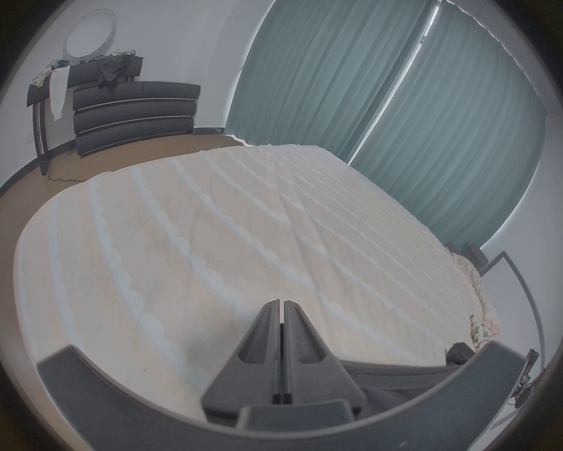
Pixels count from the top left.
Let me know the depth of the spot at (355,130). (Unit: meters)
1.119 m
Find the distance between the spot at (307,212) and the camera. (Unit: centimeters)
31.5 cm
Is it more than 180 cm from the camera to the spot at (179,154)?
no
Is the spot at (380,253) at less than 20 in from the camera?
yes
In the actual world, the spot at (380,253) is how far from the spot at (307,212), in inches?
8.2 in
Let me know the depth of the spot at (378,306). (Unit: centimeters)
20.6 cm
